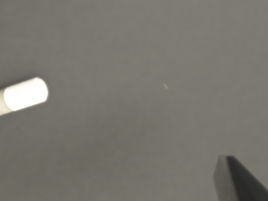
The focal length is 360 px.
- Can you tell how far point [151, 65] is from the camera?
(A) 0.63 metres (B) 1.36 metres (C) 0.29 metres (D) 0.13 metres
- (D)
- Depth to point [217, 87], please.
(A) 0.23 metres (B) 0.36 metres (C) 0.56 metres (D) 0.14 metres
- (D)
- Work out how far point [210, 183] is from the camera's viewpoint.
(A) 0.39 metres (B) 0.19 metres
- (B)
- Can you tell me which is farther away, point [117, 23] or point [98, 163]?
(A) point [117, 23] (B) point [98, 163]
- (B)
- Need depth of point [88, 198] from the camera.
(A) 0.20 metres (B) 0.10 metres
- (A)
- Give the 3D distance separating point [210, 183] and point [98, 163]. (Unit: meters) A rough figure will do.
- 0.06 metres
